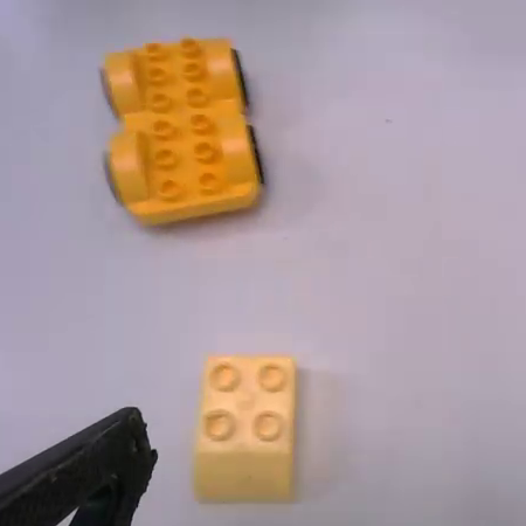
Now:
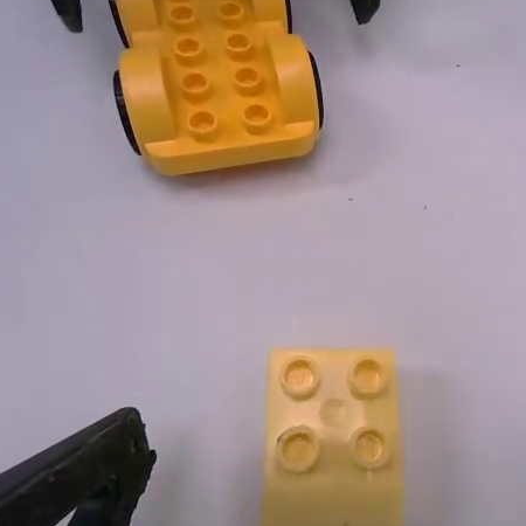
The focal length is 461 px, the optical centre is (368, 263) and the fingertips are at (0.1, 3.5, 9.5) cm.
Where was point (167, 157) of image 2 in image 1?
[142, 214]
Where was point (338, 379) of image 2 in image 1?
[250, 378]
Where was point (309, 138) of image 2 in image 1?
[249, 195]
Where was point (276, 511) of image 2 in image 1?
[201, 465]
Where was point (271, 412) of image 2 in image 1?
[202, 399]
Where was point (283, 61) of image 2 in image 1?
[227, 137]
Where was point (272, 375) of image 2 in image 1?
[205, 375]
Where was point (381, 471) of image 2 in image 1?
[273, 440]
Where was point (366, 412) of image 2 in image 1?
[267, 400]
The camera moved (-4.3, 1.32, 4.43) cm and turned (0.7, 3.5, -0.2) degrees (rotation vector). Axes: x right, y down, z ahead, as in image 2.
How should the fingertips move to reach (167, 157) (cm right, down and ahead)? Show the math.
Match in image 1: (142, 214)
Lens distortion: small
Corrected for the turn = (142, 214) rotated by (-0.7, -3.5, 0.2) degrees = (106, 217)
Disparity in x = 106 - 167 = -61 px
Pixels from centre = 106 - 368 = -262 px
Depth = (focal length * move right - pixels from centre * move ahead) / disparity = (461 * (-4.3) - (-262) * 4.43) / (-61) = (-1982.3 - (-1160.66)) / (-61) = -821.64 / (-61) = 13.5 cm
Right of the camera = (x - centre x) * depth / focal length = (167 - 368) * 13.5 / 461 = -5.9 cm
Down from the camera = (y - centre y) * depth / focal length = (157 - 263) * 13.5 / 461 = -3.1 cm
From the fingertips = (right, down, depth) - fingertips = (-5.9, -3.1, 13.5) - (0.1, 3.5, 9.5) = (-6.0, -6.6, 4.0) cm
Would closing now pinch that exact spot? no
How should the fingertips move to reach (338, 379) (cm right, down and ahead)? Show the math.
Match in image 1: (250, 378)
Lens distortion: small
Corrected for the turn = (250, 378) rotated by (-0.7, -3.5, 0.2) degrees = (219, 386)
Disparity in x = 219 - 338 = -119 px
Pixels from centre = 219 - 368 = -149 px
Depth = (focal length * move right - pixels from centre * move ahead) / disparity = (461 * (-4.3) - (-149) * 4.43) / (-119) = (-1982.3 - (-660.07)) / (-119) = -1322.23 / (-119) = 11.1 cm
Right of the camera = (x - centre x) * depth / focal length = (338 - 368) * 11.1 / 461 = -0.7 cm
Down from the camera = (y - centre y) * depth / focal length = (379 - 263) * 11.1 / 461 = 2.8 cm
From the fingertips = (right, down, depth) - fingertips = (-0.7, 2.8, 11.1) - (0.1, 3.5, 9.5) = (-0.8, -0.7, 1.6) cm
Would closing now pinch that exact spot? no
